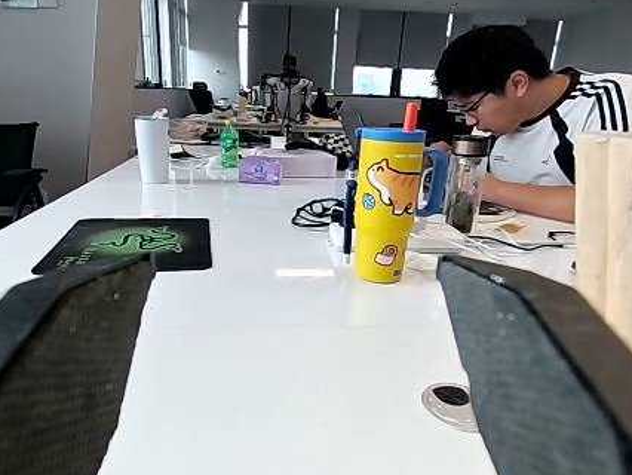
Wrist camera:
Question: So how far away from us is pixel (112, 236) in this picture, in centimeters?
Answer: 72.4 cm.

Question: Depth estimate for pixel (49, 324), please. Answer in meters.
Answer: 0.060 m.

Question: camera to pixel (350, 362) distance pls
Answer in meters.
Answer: 0.427 m.

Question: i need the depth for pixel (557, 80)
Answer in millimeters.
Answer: 1081 mm.

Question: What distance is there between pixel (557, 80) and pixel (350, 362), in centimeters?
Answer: 96.8 cm.

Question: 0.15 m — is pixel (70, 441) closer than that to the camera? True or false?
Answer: True.

